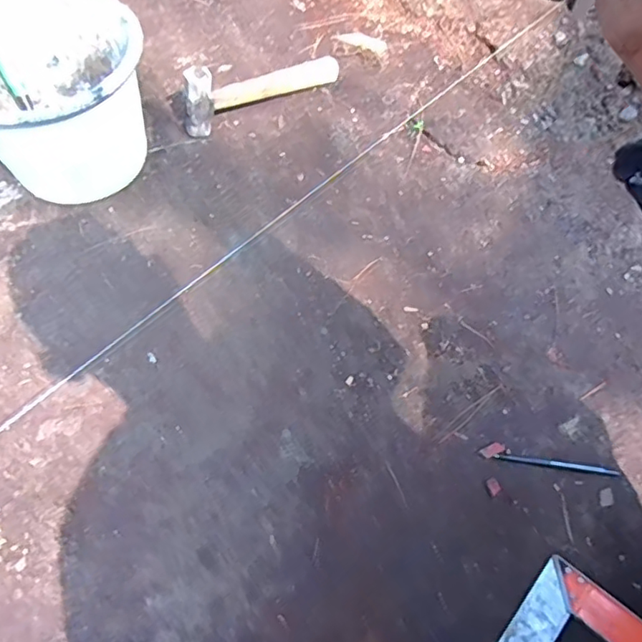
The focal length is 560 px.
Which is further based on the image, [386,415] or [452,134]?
[452,134]

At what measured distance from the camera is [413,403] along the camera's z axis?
0.662m

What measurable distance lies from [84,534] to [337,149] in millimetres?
641

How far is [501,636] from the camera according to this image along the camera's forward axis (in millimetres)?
547

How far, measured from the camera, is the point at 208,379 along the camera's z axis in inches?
26.39

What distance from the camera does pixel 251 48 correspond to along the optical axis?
3.201 ft

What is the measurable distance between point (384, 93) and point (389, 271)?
13.64 inches

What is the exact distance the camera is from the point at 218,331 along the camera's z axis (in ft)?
2.320

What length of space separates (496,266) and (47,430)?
60.2 centimetres

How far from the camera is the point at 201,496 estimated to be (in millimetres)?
601

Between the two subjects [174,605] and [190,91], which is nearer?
[174,605]

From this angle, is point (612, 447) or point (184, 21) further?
point (184, 21)

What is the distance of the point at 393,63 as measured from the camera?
0.963 m

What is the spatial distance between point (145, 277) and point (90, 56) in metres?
0.346

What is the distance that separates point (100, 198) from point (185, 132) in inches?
7.16

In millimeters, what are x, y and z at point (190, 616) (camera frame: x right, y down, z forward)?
(-128, 289, 543)

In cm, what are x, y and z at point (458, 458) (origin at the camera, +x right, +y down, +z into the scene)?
(15.7, 15.7, 63.6)

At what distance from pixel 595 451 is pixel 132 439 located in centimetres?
53.1

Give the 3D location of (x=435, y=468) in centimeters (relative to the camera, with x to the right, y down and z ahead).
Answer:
(12.9, 16.6, 63.0)

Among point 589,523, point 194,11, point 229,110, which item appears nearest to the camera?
point 589,523

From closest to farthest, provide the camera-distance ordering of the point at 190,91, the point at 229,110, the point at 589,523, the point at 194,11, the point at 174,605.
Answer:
1. the point at 174,605
2. the point at 589,523
3. the point at 190,91
4. the point at 229,110
5. the point at 194,11

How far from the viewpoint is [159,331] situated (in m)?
0.704

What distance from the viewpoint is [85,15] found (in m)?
0.779
